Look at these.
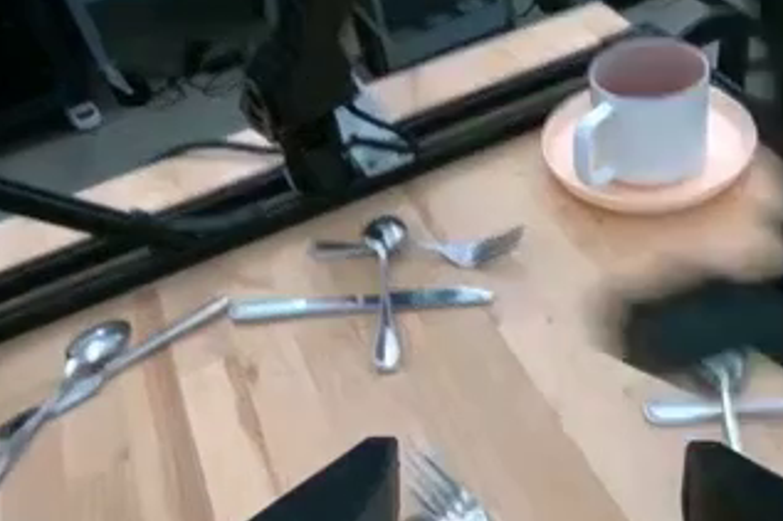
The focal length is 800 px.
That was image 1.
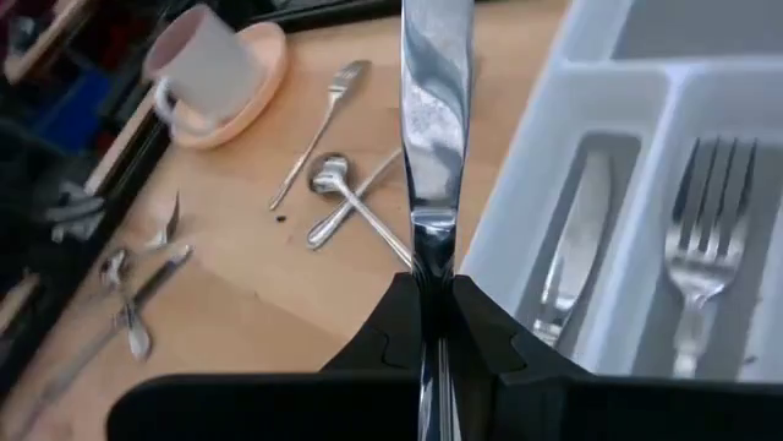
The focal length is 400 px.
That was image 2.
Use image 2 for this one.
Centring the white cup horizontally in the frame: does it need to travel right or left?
right
